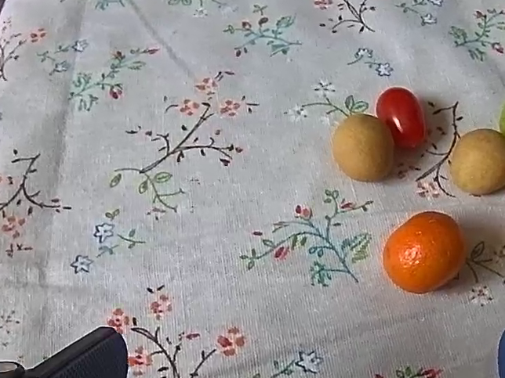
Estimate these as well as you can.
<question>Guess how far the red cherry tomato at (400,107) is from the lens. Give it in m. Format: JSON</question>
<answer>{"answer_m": 0.258}</answer>
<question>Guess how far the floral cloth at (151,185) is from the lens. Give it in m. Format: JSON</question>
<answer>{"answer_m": 0.254}</answer>
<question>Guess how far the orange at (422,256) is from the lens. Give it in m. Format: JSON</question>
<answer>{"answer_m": 0.205}</answer>
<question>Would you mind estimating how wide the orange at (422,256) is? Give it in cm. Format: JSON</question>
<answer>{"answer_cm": 3.1}</answer>
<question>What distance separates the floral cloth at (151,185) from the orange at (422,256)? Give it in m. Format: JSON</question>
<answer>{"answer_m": 0.124}</answer>
